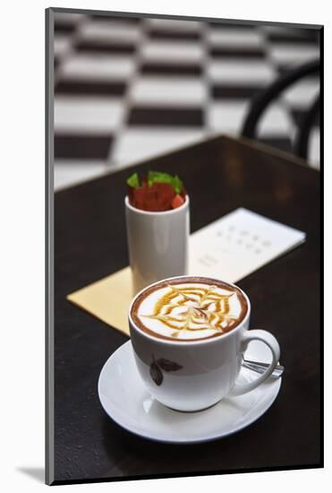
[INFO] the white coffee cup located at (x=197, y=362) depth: 86 centimeters.
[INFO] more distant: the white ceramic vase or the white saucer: The white ceramic vase.
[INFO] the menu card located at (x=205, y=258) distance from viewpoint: 113 centimeters.
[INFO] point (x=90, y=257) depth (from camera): 115 centimeters.
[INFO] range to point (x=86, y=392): 95 centimeters.
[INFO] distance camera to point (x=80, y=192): 128 centimeters.
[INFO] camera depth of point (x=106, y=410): 91 centimeters.
